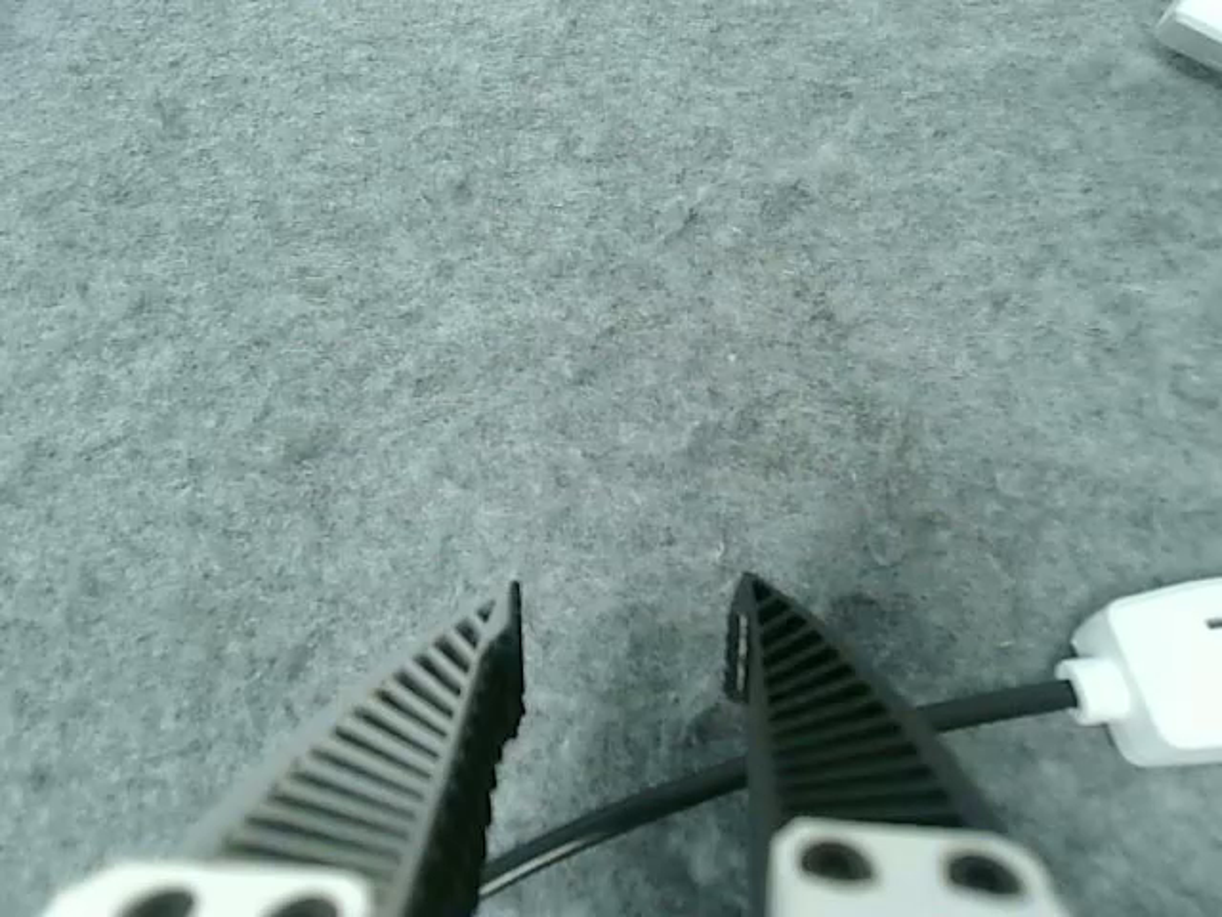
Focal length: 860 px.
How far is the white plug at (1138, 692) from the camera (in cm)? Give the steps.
Physical size ≈ 3.0 cm
Opposite edges: (1138, 595), (1138, 765)
Size in the image = 765 - 595 = 170 px
Distance = focal length × physical size / size in the image = 860 × 3.0 / 170 = 15.2 cm
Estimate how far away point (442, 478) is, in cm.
20.9
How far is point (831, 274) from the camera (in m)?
0.232
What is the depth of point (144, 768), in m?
0.180
